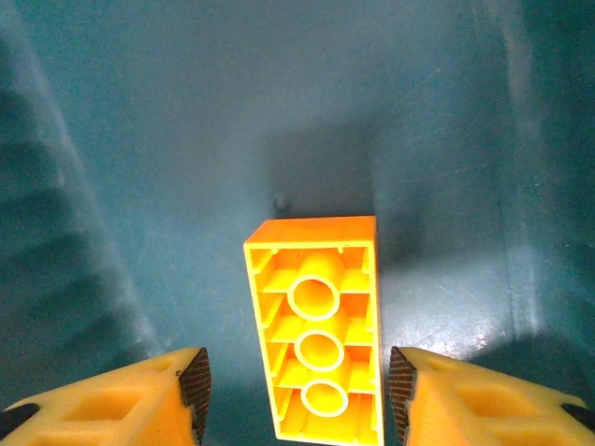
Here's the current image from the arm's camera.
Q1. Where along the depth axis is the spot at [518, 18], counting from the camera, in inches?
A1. roughly 3.1 inches

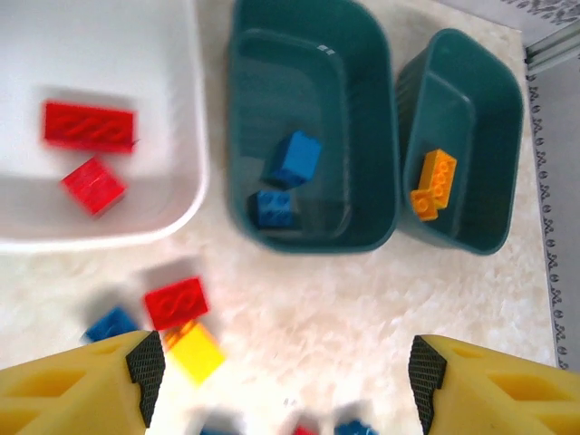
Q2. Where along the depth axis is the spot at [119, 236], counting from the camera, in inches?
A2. roughly 9.3 inches

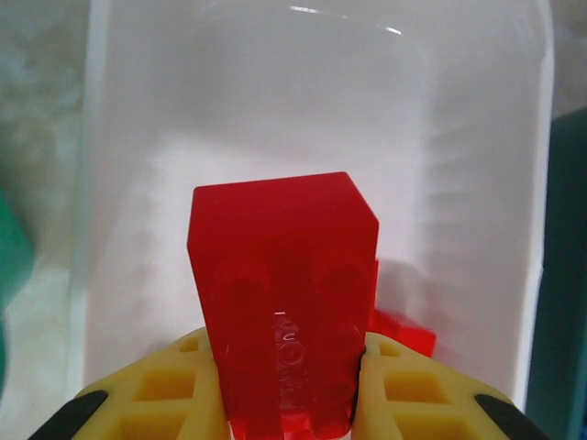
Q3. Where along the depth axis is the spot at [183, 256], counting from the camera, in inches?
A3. roughly 6.8 inches

